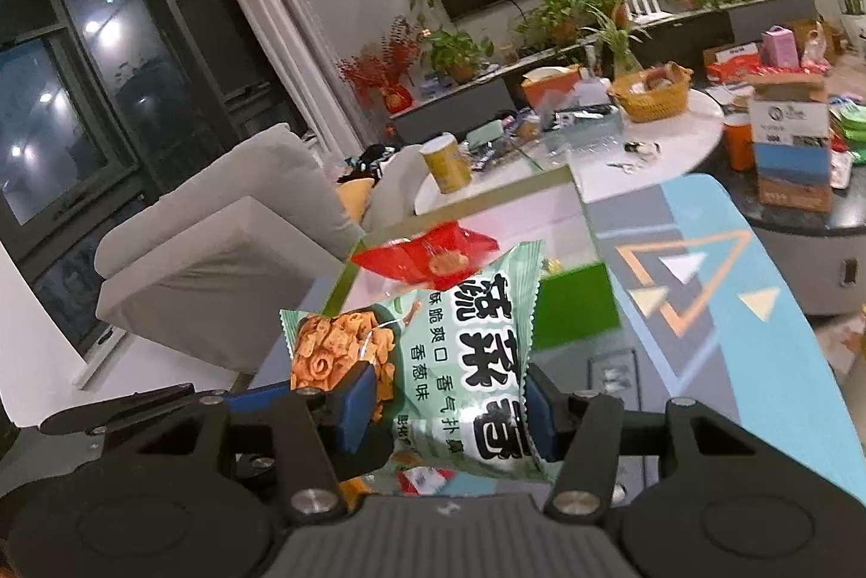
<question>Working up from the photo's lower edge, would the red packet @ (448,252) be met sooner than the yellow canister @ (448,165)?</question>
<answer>Yes</answer>
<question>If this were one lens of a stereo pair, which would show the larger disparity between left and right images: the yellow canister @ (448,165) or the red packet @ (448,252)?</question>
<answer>The red packet</answer>
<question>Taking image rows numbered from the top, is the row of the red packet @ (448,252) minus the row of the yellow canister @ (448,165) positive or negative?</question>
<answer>Positive</answer>
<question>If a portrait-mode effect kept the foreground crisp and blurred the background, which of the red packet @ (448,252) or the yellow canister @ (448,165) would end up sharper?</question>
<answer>The red packet</answer>
